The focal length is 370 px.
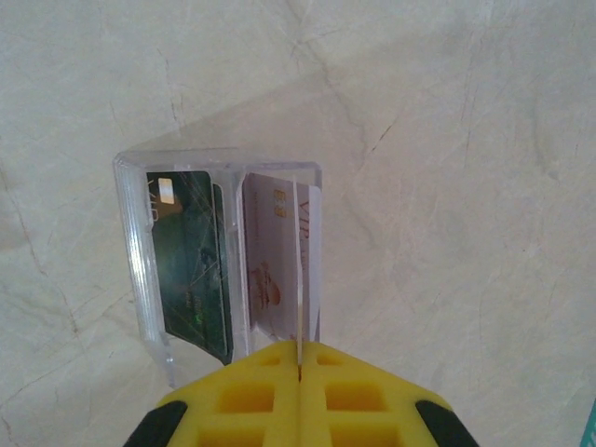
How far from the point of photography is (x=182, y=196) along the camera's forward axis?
0.151 meters

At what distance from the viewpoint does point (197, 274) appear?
0.157 m

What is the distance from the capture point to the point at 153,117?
0.174m

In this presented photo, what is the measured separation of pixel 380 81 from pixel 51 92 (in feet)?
0.528

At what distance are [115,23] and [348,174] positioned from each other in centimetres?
13.5

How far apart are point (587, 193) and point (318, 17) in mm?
232

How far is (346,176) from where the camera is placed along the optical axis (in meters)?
0.210

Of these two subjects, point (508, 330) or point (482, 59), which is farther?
point (508, 330)

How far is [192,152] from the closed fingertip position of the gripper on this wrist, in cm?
12.6

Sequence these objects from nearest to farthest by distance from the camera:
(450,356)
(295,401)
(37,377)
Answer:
(295,401) → (37,377) → (450,356)

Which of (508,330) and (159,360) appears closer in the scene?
(159,360)

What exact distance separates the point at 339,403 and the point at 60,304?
174 millimetres

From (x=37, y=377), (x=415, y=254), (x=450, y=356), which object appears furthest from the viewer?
(x=450, y=356)

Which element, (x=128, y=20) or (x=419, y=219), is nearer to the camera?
(x=128, y=20)

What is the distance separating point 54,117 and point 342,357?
0.164 meters

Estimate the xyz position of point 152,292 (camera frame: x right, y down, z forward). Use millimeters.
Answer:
(-72, 35, 187)

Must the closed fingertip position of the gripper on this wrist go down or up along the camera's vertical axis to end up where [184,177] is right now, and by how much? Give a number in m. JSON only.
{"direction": "up", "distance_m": 0.054}

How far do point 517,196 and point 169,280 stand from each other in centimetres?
22.9

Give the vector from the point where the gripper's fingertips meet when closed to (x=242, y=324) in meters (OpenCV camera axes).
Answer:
(-0.023, 0.007, 0.061)

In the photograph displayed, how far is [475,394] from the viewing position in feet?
0.962

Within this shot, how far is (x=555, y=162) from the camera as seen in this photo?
0.249 metres

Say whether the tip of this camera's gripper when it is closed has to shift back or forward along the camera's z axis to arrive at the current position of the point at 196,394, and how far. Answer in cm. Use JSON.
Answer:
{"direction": "back", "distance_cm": 2.7}

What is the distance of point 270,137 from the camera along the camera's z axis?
0.192m

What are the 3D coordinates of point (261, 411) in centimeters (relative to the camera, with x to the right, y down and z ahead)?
(-0.6, 3.6, 7.1)

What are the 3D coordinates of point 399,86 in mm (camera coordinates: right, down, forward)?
(59, -77, 203)

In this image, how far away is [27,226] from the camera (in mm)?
173

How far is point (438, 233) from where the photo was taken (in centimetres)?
23.8
